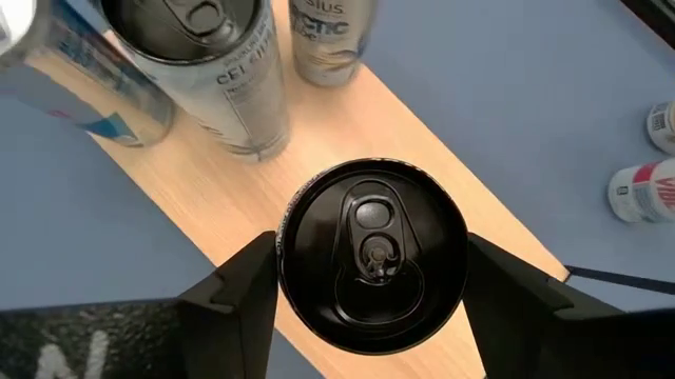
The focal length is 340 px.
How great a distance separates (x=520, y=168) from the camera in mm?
337

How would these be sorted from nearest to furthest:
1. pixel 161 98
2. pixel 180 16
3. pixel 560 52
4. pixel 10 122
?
1. pixel 180 16
2. pixel 161 98
3. pixel 10 122
4. pixel 560 52

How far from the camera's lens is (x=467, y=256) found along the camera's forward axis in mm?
96

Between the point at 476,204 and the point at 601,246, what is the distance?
16.1cm

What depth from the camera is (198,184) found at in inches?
10.31

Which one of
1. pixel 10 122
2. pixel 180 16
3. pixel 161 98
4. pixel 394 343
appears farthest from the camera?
pixel 10 122

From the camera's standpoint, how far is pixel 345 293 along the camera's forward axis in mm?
99

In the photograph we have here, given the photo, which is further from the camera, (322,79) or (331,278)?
(322,79)

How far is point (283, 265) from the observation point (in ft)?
0.313

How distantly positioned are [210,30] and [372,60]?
0.763ft

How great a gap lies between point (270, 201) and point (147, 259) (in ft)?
0.416

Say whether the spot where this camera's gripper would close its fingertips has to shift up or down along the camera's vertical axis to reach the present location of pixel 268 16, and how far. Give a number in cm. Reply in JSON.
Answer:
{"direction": "up", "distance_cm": 9.0}

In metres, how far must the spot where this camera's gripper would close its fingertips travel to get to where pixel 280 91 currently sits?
0.126

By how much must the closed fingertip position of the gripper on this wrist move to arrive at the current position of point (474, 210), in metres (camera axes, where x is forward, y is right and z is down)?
(0.171, 0.096, -0.004)

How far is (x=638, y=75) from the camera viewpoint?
0.368m

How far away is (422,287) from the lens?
3.94 inches

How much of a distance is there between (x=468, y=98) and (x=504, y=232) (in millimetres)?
141

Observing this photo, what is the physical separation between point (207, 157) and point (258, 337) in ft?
0.697

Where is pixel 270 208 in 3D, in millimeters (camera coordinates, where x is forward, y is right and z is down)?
(263, -55, 13)

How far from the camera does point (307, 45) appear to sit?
0.227 m

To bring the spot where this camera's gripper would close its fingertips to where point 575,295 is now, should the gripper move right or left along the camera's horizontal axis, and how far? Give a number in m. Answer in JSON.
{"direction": "right", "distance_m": 0.036}

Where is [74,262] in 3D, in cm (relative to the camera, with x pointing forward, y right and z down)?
(28.5, -22.6, 5.9)

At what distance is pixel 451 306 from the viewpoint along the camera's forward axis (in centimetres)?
9.7

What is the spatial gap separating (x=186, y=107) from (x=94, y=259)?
0.658ft

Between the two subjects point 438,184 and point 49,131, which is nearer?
point 438,184

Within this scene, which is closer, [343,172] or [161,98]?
[343,172]

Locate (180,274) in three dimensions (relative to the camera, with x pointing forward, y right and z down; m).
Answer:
(0.293, -0.139, 0.070)
